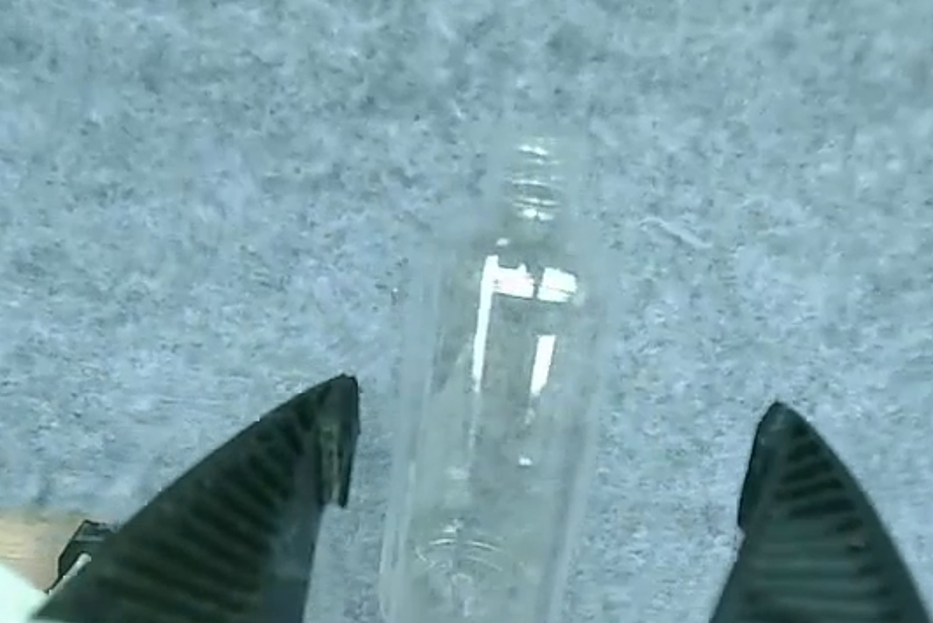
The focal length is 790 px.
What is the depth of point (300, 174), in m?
0.164
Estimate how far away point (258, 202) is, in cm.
16.7
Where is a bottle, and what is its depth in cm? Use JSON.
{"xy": [498, 415], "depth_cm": 18.4}
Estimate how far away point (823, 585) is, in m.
0.082
